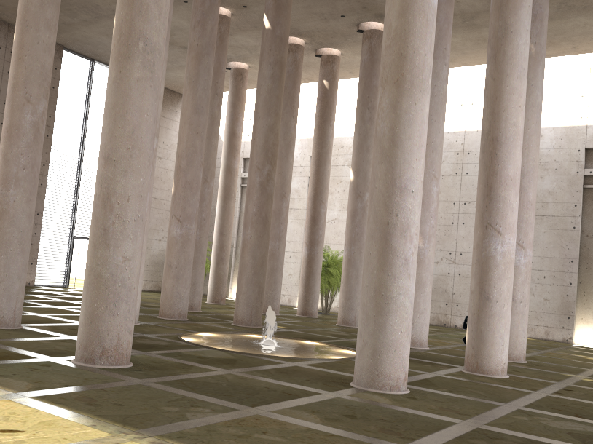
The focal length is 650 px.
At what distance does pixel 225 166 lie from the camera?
2777 cm

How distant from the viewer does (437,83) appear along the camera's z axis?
17170 mm

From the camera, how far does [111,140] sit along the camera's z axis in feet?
30.6

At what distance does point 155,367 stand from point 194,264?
12228 millimetres

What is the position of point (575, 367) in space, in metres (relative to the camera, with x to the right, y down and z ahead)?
(6.65, 3.49, 15.74)

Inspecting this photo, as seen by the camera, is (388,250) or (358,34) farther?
(358,34)

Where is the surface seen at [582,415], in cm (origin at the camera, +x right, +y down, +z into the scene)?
(401, 272, 926)

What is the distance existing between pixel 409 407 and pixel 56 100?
23690 mm

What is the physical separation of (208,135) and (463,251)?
11816 millimetres

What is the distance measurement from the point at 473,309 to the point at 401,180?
4320 mm

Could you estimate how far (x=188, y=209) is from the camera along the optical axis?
18.0 m

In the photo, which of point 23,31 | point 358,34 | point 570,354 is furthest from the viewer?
point 358,34

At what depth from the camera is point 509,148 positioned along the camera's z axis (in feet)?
42.0

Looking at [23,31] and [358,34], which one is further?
[358,34]

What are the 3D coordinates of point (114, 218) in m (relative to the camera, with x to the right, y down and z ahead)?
(-2.63, -0.05, 9.20)

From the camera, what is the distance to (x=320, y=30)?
23695 millimetres

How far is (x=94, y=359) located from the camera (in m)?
9.04

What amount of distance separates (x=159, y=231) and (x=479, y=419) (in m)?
26.6

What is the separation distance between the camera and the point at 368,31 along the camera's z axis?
22635mm

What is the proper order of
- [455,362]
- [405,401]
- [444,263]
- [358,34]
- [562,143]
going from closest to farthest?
[405,401], [455,362], [358,34], [562,143], [444,263]

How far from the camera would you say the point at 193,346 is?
1237 cm

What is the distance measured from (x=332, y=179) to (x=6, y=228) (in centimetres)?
1996
